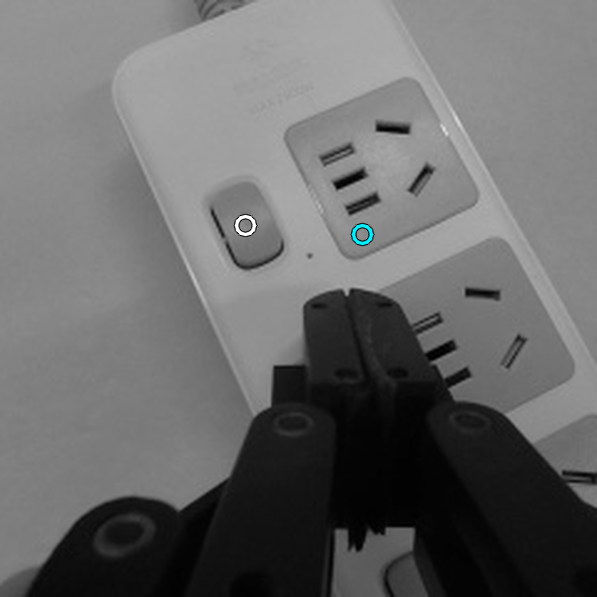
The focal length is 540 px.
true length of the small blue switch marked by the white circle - 2 cm
